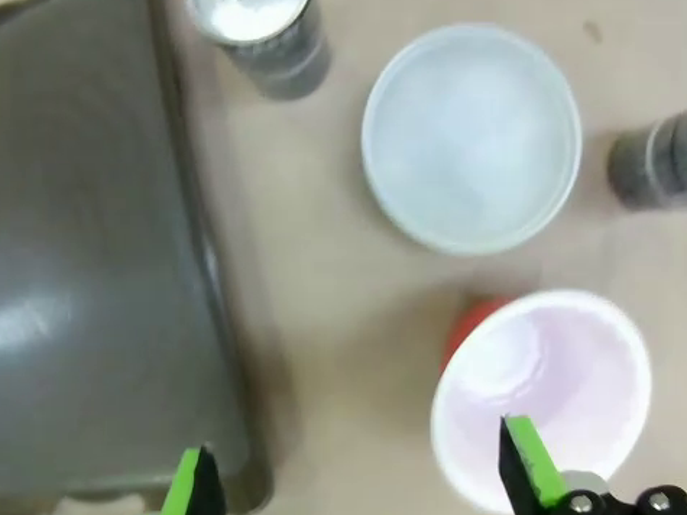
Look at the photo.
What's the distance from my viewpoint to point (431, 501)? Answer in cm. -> 34 cm
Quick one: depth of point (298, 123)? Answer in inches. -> 12 in
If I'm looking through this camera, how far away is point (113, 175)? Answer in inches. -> 12 in
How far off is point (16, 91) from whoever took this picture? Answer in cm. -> 29 cm
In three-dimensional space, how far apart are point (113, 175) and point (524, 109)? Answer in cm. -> 25 cm
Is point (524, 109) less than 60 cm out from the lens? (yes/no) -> yes
